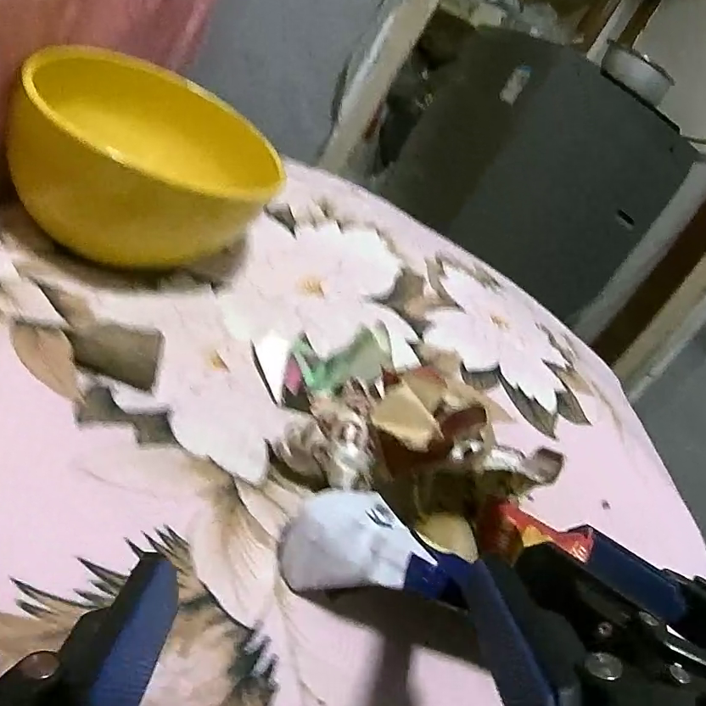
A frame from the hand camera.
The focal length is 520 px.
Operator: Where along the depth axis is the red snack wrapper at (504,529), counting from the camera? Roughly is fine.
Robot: About 17 cm
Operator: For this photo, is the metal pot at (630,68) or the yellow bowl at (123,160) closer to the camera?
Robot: The yellow bowl
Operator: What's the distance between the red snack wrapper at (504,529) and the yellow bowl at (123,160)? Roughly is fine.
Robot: About 18 cm
